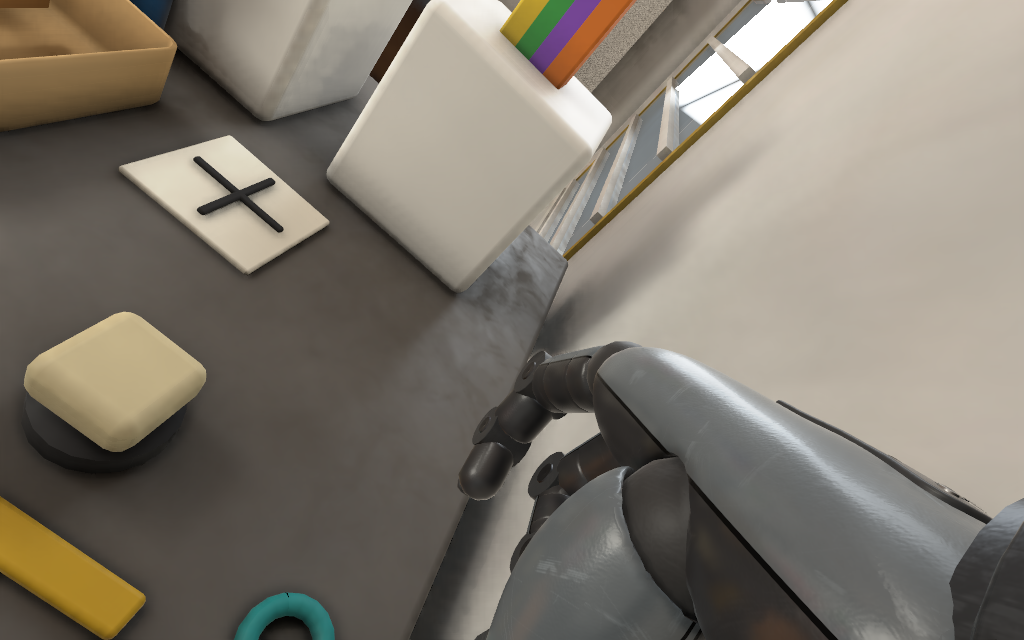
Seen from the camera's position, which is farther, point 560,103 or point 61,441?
point 560,103

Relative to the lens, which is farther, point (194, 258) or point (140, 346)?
point (194, 258)

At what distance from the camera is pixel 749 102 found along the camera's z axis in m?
0.677

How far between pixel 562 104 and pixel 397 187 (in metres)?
0.150

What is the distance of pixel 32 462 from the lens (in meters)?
0.222

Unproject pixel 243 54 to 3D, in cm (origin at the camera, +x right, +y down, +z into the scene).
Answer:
(-21.3, -21.1, 41.9)

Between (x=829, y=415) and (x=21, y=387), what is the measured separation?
1.124 ft

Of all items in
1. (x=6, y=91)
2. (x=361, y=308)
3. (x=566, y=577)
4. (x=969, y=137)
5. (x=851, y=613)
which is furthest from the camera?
(x=361, y=308)

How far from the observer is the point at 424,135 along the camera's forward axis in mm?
413

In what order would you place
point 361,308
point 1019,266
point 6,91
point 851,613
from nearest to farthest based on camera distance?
point 851,613 → point 1019,266 → point 6,91 → point 361,308

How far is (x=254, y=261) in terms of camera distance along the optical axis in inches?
13.90

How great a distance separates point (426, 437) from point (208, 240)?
0.192 meters

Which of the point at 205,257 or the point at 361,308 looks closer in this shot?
the point at 205,257

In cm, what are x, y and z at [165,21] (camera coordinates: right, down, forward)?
(-27.6, -23.8, 42.1)

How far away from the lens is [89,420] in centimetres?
21.1

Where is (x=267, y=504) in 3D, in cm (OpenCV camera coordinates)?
(-12.6, 9.5, 27.2)

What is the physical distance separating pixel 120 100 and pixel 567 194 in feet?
4.915

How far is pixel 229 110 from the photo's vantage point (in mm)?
435

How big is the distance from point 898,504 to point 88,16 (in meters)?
0.515

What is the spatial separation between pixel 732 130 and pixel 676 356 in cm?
62.5

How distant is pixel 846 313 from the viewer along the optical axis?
0.784ft

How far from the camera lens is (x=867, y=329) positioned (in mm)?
221

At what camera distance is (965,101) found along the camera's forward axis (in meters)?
0.284
